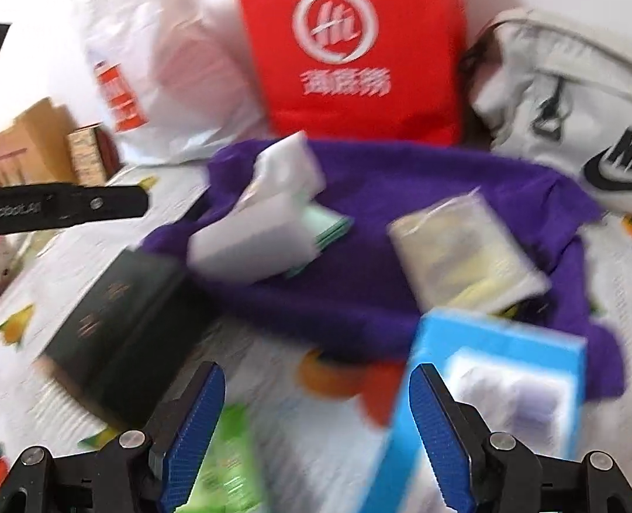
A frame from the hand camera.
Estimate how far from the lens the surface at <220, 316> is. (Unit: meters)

0.271 m

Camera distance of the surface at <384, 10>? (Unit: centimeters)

27.8 cm

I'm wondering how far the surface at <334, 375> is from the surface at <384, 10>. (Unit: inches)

12.5 in

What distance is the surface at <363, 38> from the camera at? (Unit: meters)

0.307 m

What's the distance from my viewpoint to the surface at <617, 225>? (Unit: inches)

10.6 in

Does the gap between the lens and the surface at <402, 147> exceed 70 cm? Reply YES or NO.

NO

